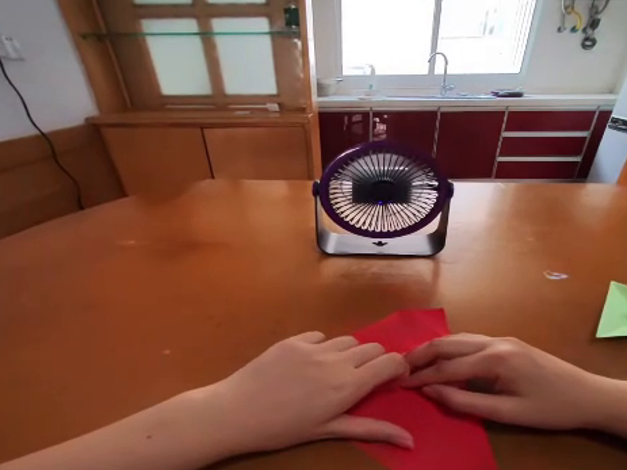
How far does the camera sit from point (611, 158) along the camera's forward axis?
2.39 meters

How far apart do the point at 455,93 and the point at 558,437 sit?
3460 mm

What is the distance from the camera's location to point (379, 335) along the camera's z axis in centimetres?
37.3

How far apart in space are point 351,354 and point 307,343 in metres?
0.04

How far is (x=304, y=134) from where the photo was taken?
5.798ft

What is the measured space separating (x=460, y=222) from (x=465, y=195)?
25.55 inches

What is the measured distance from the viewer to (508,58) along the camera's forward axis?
3.34 m

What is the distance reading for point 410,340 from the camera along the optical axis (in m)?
0.36

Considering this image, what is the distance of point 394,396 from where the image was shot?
0.946 feet

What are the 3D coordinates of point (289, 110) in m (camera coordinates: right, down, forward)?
(-0.085, -0.658, 1.861)

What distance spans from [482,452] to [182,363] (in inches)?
9.51

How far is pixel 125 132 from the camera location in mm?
1856

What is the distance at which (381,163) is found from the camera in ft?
1.72

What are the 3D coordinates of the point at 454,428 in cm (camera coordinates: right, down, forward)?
(9.1, 16.7, 25.5)

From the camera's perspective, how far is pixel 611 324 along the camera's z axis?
0.35 metres

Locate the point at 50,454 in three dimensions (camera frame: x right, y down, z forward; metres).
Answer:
(-0.127, 0.143, 0.206)
